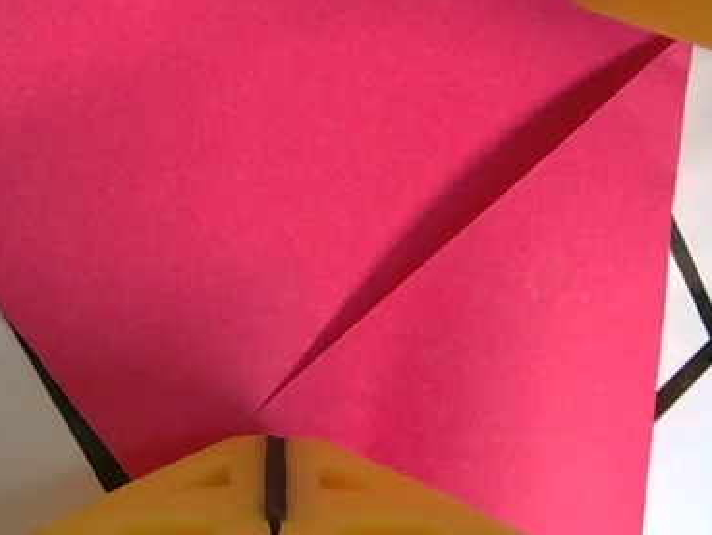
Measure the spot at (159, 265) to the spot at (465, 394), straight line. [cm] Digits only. 4.9
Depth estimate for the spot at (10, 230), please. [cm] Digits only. 8.3
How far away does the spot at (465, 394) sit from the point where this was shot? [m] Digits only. 0.114
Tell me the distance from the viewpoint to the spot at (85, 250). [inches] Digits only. 3.4
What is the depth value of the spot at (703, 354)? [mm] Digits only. 144
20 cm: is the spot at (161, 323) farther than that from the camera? No.
